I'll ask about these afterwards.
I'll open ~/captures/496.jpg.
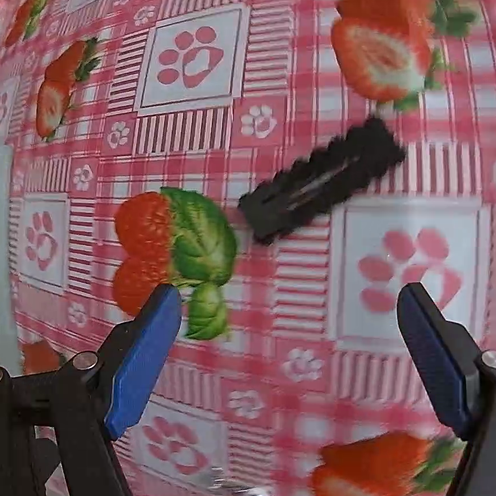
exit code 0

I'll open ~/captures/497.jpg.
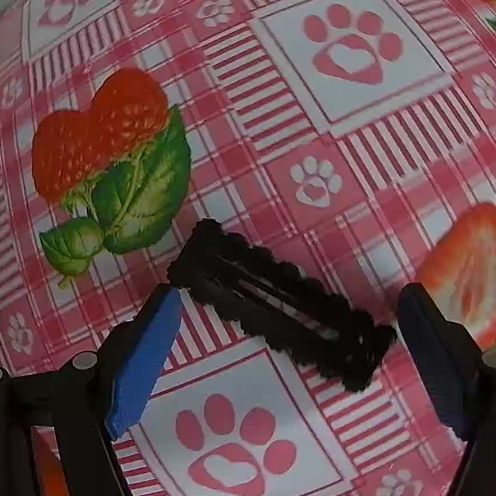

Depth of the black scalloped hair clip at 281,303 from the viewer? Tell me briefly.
From the viewpoint of this photo, the black scalloped hair clip at 281,303 is 117mm away.

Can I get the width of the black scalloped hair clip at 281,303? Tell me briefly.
The black scalloped hair clip at 281,303 has a width of 28mm.

